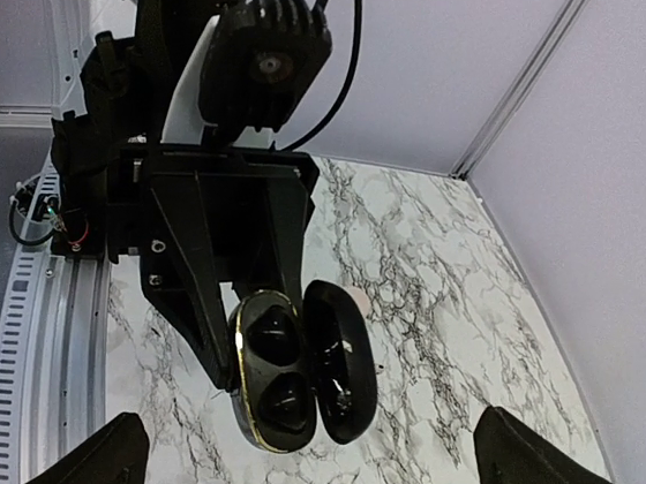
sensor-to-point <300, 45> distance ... 11.5 centimetres
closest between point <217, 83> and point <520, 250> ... point <217, 83>
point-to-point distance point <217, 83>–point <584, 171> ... 72.6 centimetres
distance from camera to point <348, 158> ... 82.2 centimetres
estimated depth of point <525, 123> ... 75.1 centimetres
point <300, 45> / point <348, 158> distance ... 71.9 centimetres
